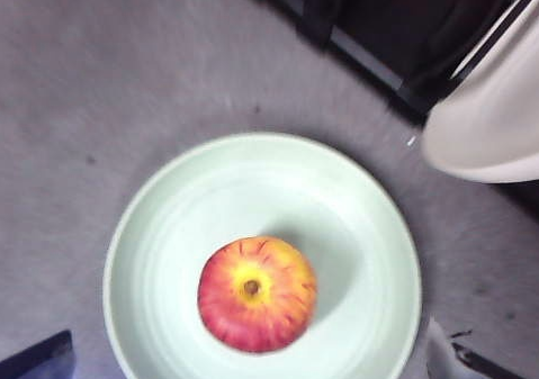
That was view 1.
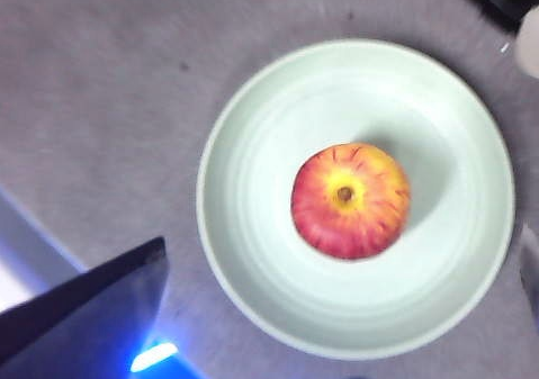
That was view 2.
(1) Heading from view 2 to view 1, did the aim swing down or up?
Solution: up
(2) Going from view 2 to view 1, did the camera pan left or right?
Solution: right
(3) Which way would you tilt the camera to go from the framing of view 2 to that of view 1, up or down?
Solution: up
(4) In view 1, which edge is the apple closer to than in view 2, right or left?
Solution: left
